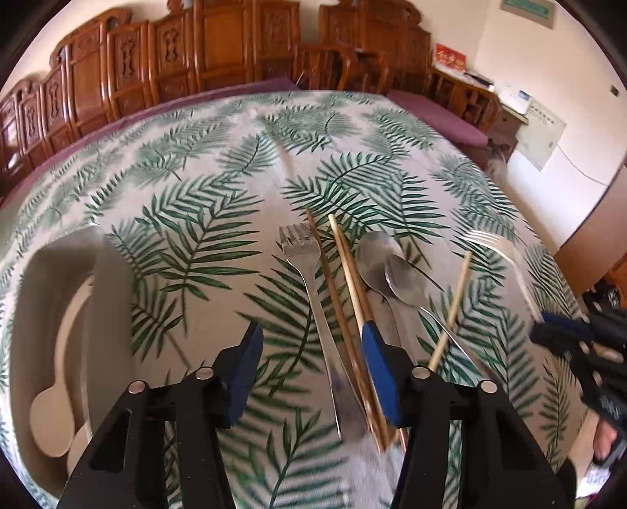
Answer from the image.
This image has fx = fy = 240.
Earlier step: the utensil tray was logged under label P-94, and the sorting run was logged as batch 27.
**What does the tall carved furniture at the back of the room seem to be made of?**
It seems to be made of brown wood.

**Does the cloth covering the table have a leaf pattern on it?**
Yes, it is printed with green leaves.

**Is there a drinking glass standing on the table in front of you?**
No, there isn't.

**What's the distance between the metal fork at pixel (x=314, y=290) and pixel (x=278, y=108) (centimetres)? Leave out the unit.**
37.8

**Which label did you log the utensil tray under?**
The utensil tray was logged under label P-94.

